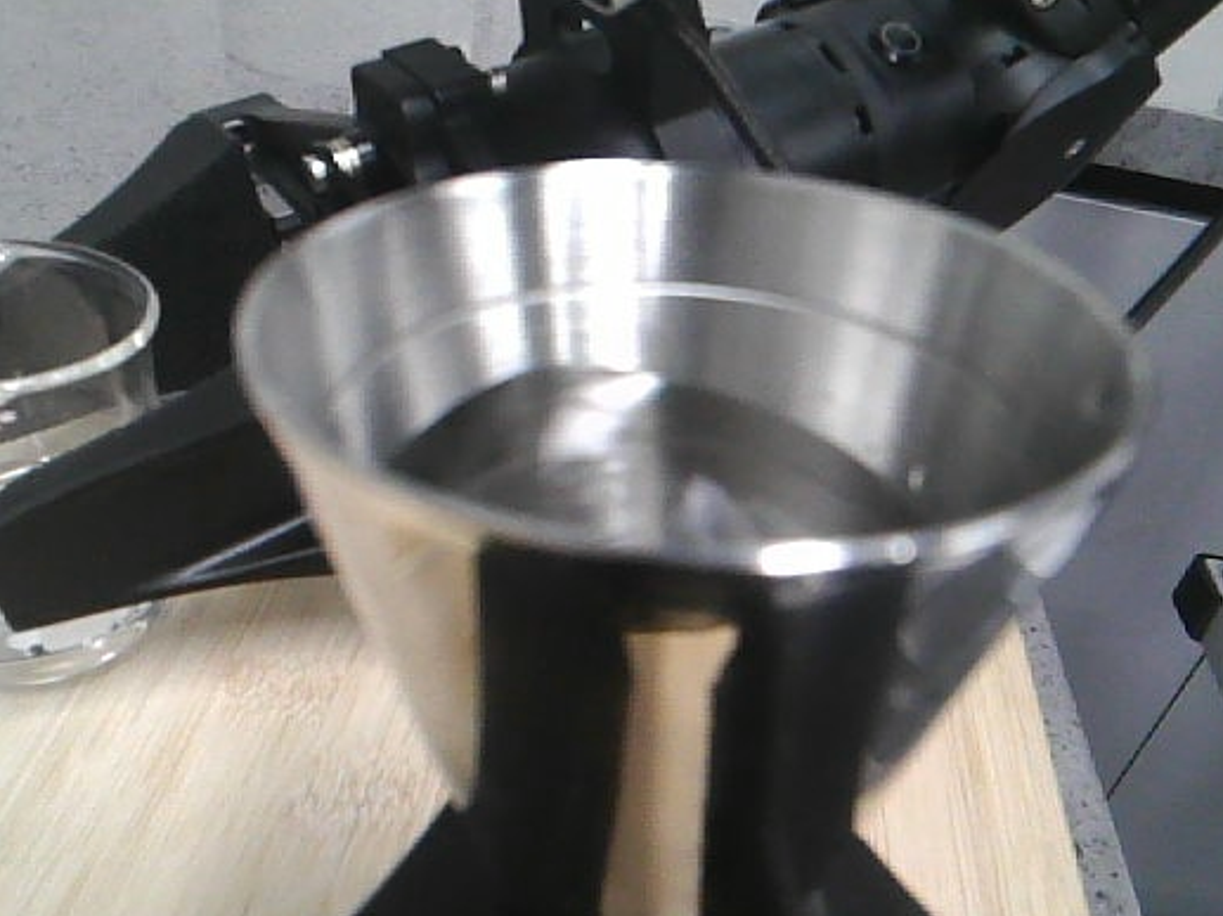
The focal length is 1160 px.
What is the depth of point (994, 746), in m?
0.234
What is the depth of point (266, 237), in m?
0.228
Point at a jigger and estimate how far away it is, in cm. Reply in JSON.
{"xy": [691, 465], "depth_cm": 11.2}
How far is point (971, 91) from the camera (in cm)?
25.4
